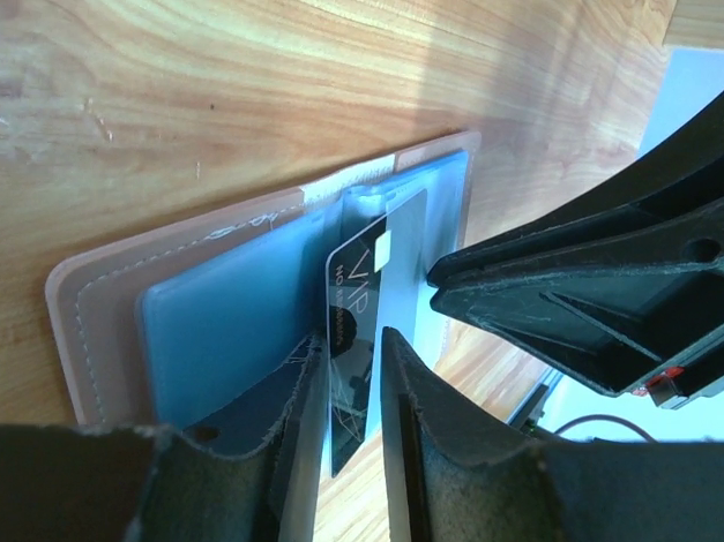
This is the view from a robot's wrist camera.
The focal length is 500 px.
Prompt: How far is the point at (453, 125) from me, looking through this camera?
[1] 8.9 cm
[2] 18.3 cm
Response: [2]

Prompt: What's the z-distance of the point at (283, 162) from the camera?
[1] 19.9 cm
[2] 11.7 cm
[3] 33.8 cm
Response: [2]

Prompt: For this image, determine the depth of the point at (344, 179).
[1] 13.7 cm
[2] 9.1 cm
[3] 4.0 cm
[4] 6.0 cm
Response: [1]

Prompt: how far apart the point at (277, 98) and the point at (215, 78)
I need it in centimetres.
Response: 1.7 cm

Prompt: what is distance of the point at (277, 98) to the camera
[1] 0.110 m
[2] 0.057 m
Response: [1]

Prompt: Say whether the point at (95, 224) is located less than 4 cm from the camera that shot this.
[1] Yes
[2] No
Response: [2]

